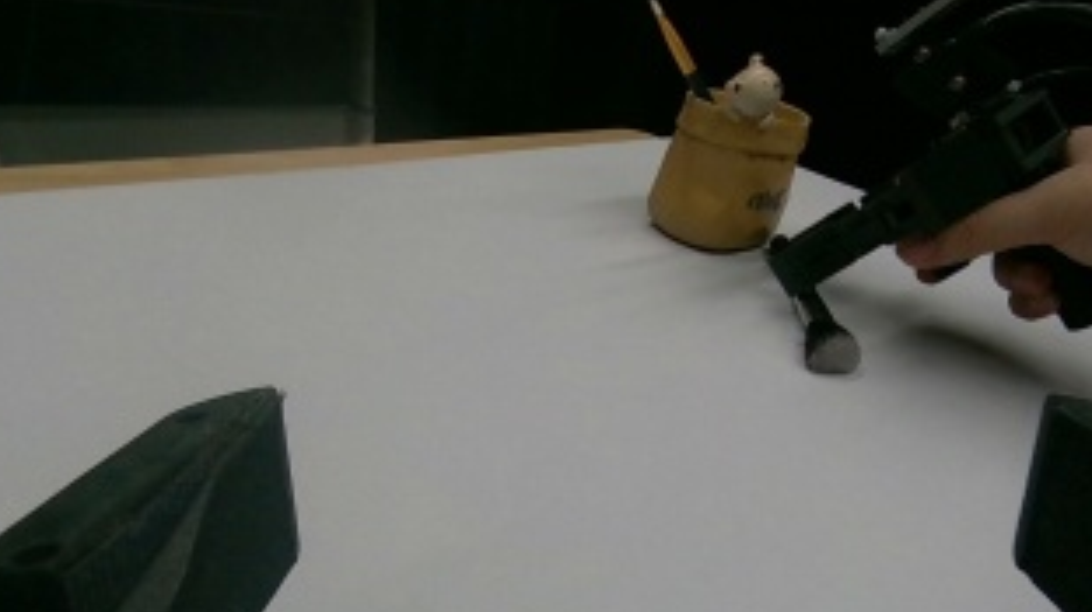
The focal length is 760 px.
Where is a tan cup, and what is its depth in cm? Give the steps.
Pixel: (719, 194)
Endpoints: (702, 245), (744, 119)
Size in the image = √((744 − 702)² + (245 − 119)²) = 133 px
Real size ≈ 7.2 cm
Distance from the camera = focal length × real size / size in the image = 760 × 7.2 / 133 = 41.1 cm
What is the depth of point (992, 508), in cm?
27.4
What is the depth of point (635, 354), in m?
0.324
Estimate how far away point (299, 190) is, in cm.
42.1
